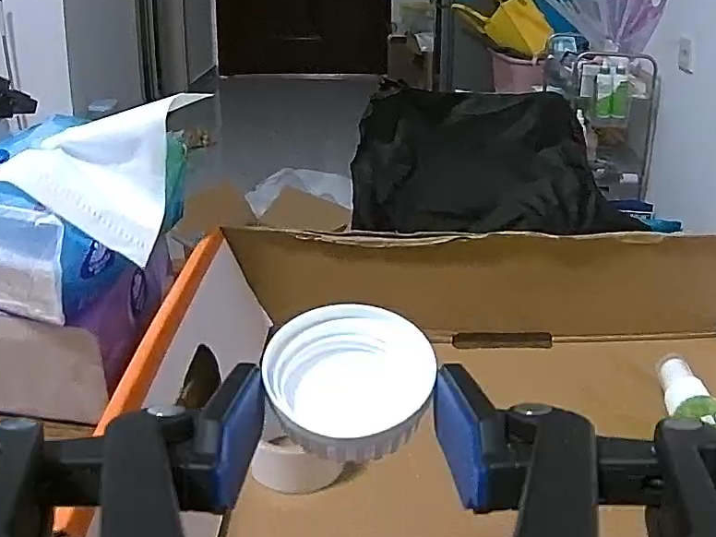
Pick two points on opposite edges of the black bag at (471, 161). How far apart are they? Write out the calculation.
Actual span ≈ 49.4 cm
Edge pixels: (352, 160), (587, 162)
Span in pixels = √((587 - 352)² + (162 - 160)²) = 235 px
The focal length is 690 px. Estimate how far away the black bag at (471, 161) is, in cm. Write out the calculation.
Distance = focal length × actual span / span in pixels = 690 × 49.4 / 235 = 145.0 cm
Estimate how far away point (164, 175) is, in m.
0.333
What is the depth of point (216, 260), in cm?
35.4
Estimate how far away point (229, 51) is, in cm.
460.1
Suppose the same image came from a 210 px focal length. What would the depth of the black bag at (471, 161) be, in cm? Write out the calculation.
Distance = focal length × actual span / span in pixels = 210 × 49.4 / 235 = 44.1 cm
